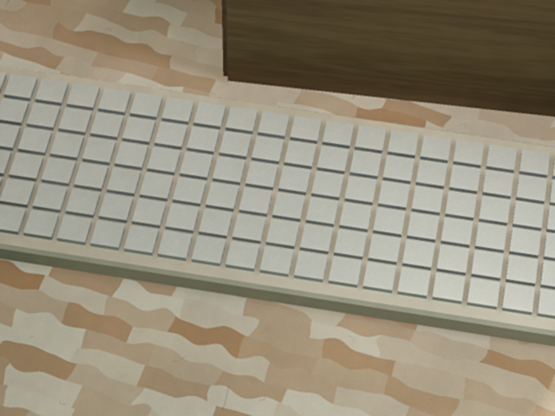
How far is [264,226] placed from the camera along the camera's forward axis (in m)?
0.96

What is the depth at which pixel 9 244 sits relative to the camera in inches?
37.48

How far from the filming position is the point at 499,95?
1.02 meters

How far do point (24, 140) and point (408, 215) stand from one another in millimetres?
225

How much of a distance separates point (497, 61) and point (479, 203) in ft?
0.28

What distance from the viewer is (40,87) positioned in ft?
3.34

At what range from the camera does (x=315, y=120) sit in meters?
1.00

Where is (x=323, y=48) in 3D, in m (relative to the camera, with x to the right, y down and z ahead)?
(0.027, -0.093, 1.009)

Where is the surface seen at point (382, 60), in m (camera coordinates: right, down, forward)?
(0.062, -0.087, 1.010)

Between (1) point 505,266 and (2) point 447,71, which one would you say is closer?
(1) point 505,266

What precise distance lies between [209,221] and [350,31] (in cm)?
14.0

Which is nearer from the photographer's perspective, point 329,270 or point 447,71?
point 329,270

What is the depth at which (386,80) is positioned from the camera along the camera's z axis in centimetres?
102.3

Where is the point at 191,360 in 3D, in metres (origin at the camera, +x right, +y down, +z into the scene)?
(-0.046, 0.082, 0.925)

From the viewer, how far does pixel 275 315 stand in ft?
3.09

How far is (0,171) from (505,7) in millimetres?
299

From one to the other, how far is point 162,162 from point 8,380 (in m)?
0.16

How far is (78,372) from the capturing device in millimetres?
920

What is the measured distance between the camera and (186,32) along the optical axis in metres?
1.07

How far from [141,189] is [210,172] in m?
0.04
